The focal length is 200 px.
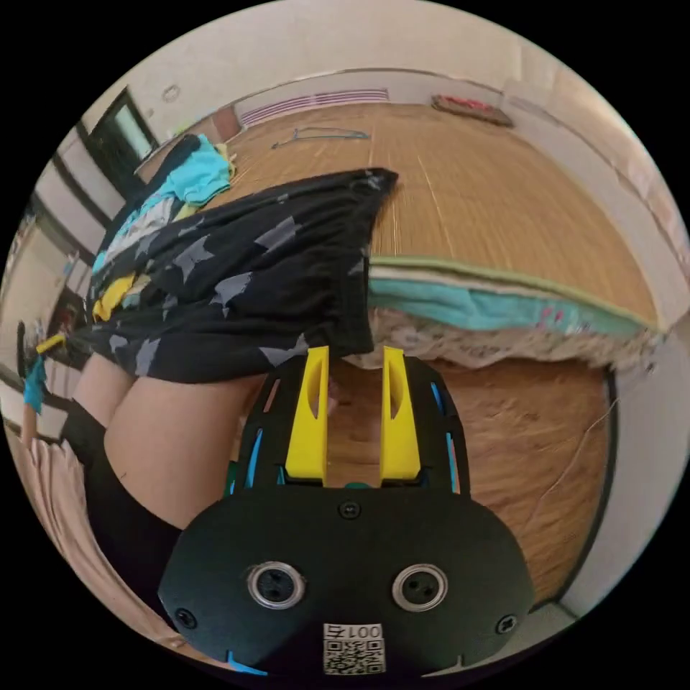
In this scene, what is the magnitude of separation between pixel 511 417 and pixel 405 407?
75.2cm

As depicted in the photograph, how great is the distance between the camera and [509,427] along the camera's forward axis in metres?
0.539

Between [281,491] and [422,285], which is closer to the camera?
[281,491]

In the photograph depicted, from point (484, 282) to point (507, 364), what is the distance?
615 millimetres

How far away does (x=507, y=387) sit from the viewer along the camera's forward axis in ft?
1.911

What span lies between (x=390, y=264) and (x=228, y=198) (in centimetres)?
38.5

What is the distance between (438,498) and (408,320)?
0.230 metres

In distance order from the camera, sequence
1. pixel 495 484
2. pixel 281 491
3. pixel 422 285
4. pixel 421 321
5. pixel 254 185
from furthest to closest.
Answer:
pixel 495 484 > pixel 254 185 > pixel 421 321 > pixel 422 285 > pixel 281 491

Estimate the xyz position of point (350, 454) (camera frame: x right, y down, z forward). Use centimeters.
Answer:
(0.7, 32.7, 59.0)

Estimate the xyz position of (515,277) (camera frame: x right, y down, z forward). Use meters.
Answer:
(0.193, -0.083, 0.176)

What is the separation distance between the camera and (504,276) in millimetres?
178

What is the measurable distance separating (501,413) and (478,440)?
0.128 metres

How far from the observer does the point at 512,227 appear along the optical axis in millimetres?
202

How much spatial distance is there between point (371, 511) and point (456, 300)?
0.217 m

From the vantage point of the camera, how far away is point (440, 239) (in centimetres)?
19.8

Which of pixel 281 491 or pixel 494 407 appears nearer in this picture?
pixel 281 491

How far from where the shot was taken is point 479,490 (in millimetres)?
492

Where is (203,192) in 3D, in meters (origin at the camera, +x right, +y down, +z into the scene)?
(-0.334, -0.362, 0.307)

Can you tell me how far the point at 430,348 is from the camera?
0.336 meters

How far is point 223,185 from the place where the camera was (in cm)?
31.4

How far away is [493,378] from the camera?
23.66 inches

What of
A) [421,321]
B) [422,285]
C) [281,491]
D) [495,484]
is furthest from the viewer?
[495,484]
